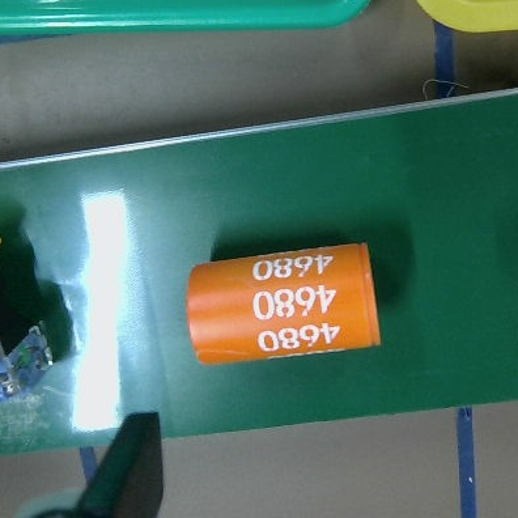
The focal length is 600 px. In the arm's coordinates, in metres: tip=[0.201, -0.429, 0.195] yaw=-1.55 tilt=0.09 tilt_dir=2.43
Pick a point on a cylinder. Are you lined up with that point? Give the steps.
Cylinder: at (304, 301)
Where the gripper would land: (339, 311)
Offset right in the image ~ -0.015 m
Offset up in the image ~ 0.003 m
Image right, in the arm's axes = (cos(yaw), sin(yaw)) = (cos(-1.55), sin(-1.55)) = (0.021, -1.000)
Image up, in the arm's axes = (-sin(yaw), cos(yaw)) = (1.000, 0.021)
Move = offset right * image right + offset up * image up = -0.015 * (0.021, -1.000) + 0.003 * (1.000, 0.021) = (0.003, 0.015) m
Goal = tip + move = (0.201, -0.429) + (0.003, 0.015) = (0.204, -0.414) m
Length of the move = sqrt(0.003**2 + 0.015**2) = 0.015 m
Lined up (within 0.02 m)? 0.015 < 0.02, so yes
